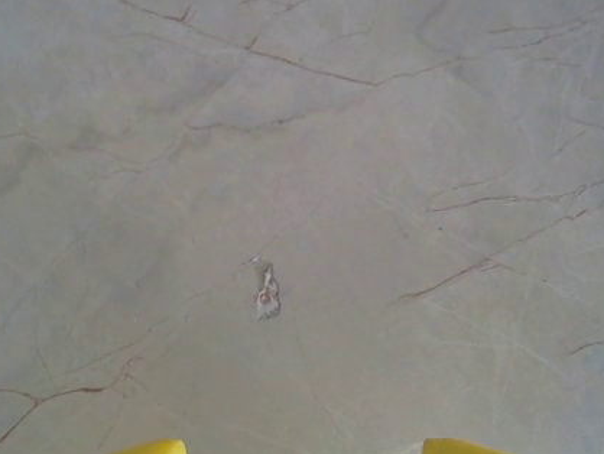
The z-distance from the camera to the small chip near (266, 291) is 12.0 cm.
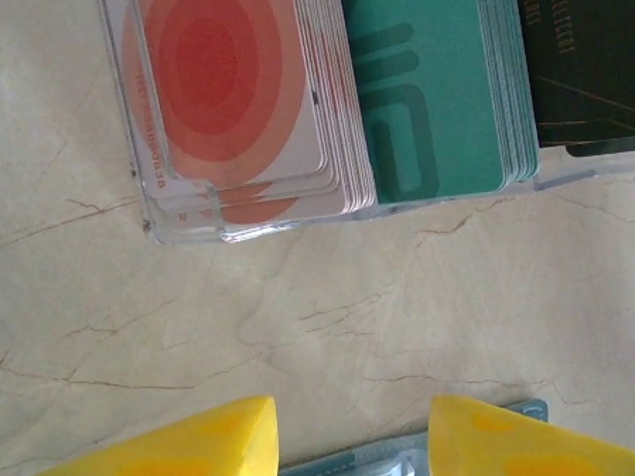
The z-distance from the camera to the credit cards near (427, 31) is 10.4 cm.
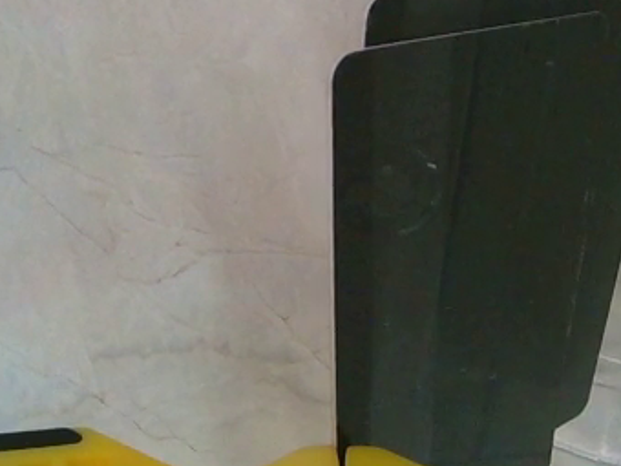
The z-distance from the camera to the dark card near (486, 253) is 10.5 cm.
